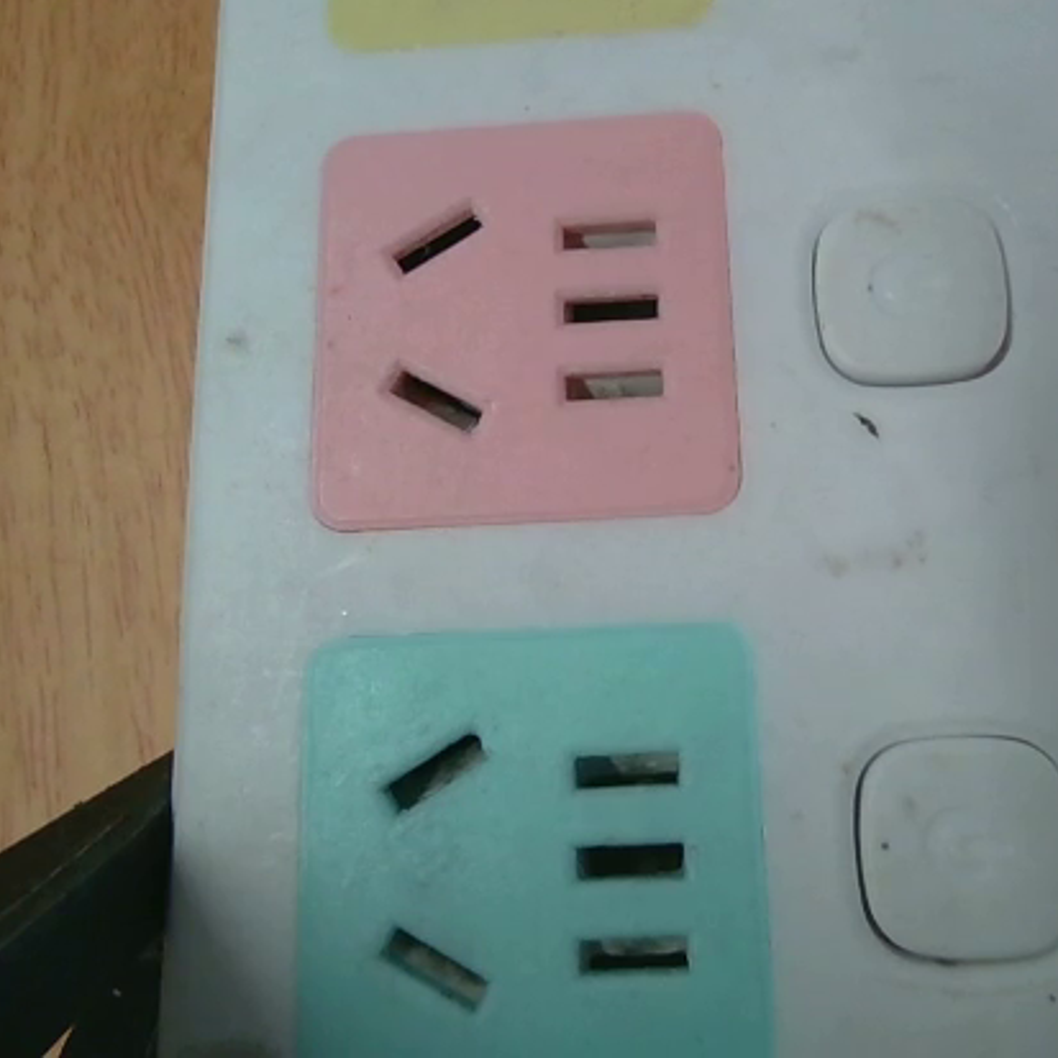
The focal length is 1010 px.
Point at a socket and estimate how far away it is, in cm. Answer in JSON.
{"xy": [536, 864], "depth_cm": 7.0}
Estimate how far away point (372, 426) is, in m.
0.078
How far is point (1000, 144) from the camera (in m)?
0.081
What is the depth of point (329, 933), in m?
0.070
